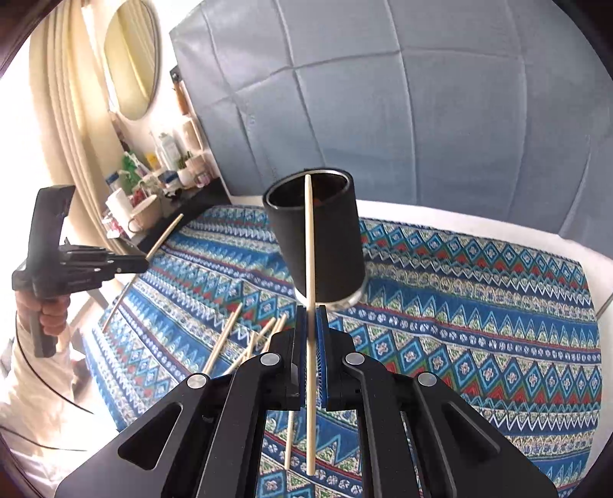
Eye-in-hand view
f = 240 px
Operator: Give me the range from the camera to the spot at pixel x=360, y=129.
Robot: around 39.4 centimetres
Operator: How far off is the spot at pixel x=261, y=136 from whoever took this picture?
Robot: around 52.2 centimetres
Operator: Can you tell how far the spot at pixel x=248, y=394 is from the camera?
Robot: around 6.2 centimetres
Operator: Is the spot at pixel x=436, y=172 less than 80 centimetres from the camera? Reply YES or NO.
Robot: YES
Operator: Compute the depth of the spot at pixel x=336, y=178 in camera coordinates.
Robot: around 28.7 centimetres
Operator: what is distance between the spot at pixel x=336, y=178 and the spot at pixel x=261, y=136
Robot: around 33.9 centimetres
